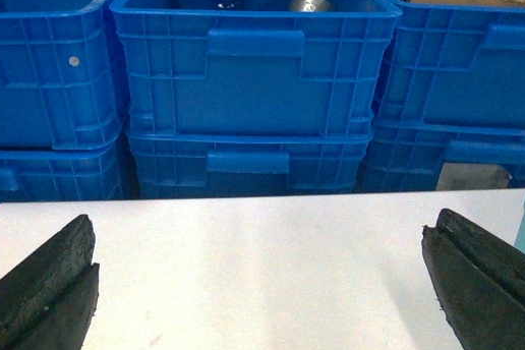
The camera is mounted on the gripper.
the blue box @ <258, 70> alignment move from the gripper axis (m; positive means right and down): [0.027, 0.111]
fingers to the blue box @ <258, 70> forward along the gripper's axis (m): 0.356
